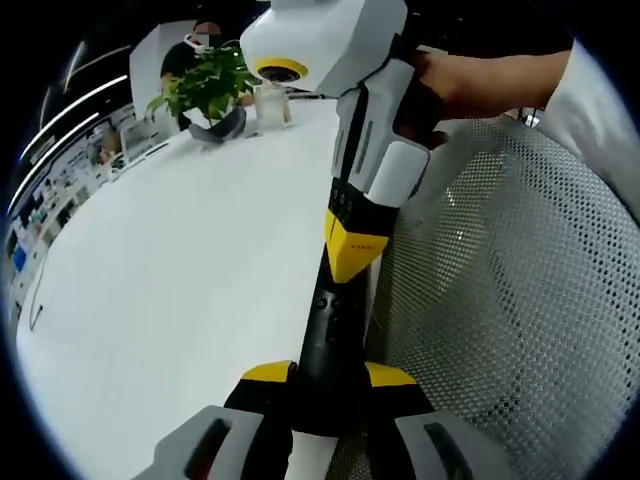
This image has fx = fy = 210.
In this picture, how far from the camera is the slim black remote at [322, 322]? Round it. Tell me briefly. Roughly 12 centimetres.
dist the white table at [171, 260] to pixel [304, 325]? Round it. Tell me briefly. Just about 17 centimetres.
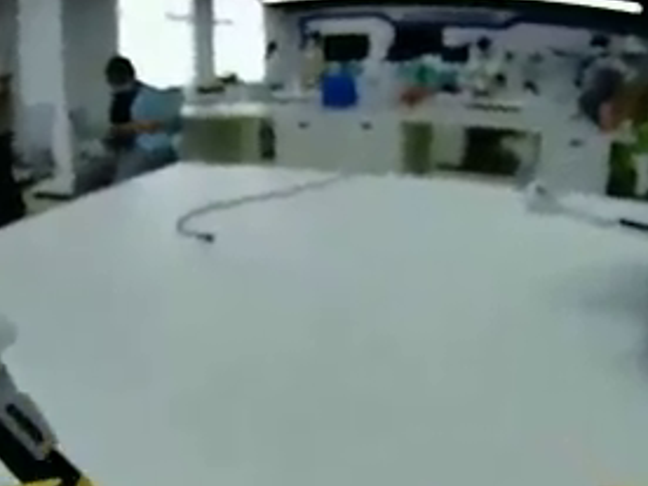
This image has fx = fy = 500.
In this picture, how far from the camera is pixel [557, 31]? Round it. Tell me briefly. Roughly 480 centimetres.
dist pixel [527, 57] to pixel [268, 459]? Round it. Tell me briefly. Just about 565 centimetres.
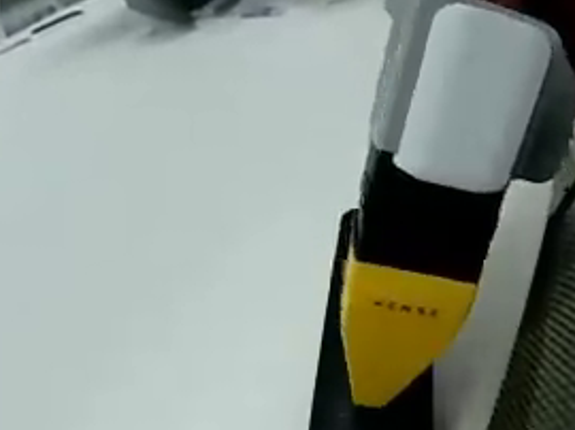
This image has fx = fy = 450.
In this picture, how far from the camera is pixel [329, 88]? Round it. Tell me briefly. Roughly 33 centimetres.
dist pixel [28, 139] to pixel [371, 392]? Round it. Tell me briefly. Just about 38 centimetres.
